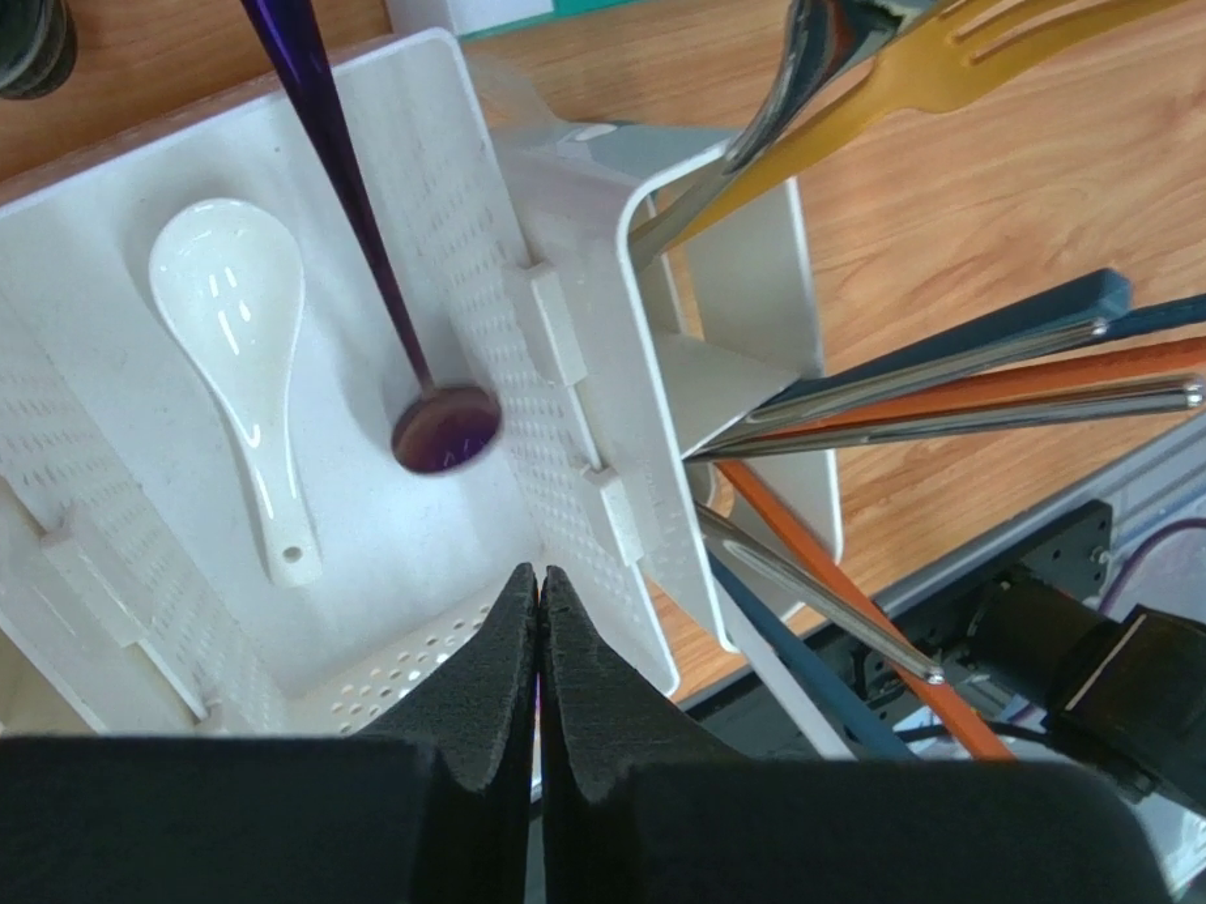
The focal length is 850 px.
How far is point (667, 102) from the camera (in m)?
0.305
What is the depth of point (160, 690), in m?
0.189
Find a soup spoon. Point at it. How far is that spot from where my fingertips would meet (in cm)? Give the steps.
Where the fingertips would meet: pixel (539, 586), depth ~ 14.9 cm
Soup spoon: pixel (235, 314), depth ~ 26.4 cm
Ahead = object depth - fingertip depth = 26.4 - 14.9 = 11.5 cm
Right of the fingertips ~ -9.5 cm
Down from the fingertips ~ -7.0 cm
Distance = sqrt(ahead**2 + right**2 + down**2) = sqrt(11.5**2 + (-9.5)**2 + (-7.0)**2) = 16.5 cm
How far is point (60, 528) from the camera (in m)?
0.174
